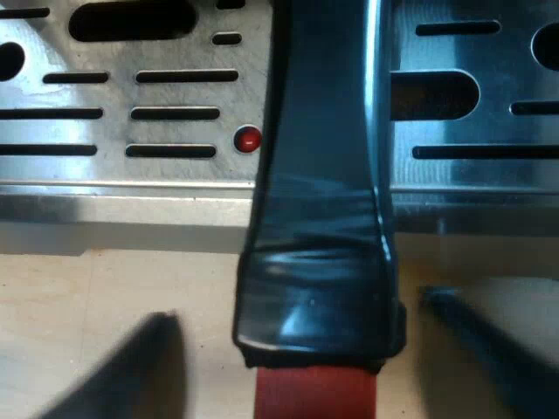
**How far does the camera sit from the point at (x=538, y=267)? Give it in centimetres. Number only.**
20.1

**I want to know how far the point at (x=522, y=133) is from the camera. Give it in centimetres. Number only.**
18.2

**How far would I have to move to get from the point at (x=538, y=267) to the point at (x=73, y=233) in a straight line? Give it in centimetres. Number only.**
18.3

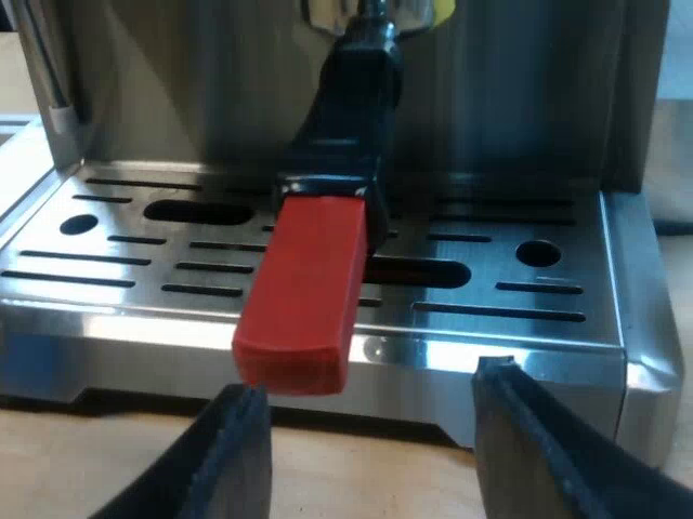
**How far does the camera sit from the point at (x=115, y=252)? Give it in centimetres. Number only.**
31.0

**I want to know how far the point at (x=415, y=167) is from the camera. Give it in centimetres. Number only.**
33.9

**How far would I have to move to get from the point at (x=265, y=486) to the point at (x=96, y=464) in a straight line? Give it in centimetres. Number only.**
19.5

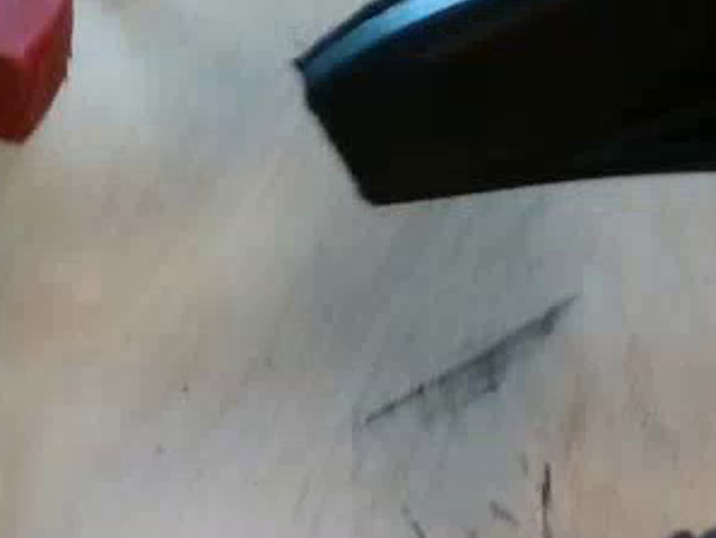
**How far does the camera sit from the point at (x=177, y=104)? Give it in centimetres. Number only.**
40.5

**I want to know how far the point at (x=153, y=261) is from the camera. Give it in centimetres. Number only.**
36.5

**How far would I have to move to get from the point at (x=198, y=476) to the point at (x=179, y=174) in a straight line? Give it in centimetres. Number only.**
9.6

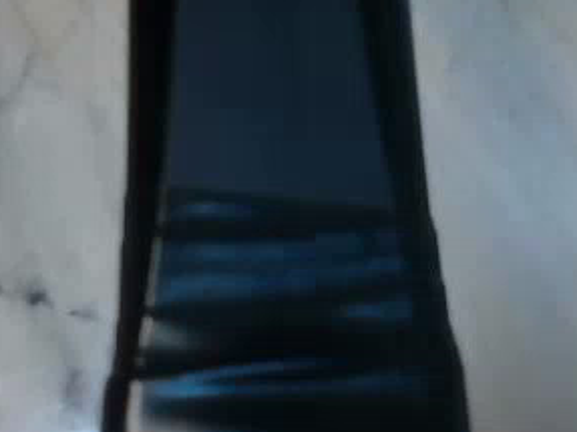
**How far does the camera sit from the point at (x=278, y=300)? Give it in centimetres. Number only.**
8.5

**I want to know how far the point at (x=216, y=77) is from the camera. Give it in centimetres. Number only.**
8.9

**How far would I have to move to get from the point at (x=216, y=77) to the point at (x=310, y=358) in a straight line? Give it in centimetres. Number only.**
2.1

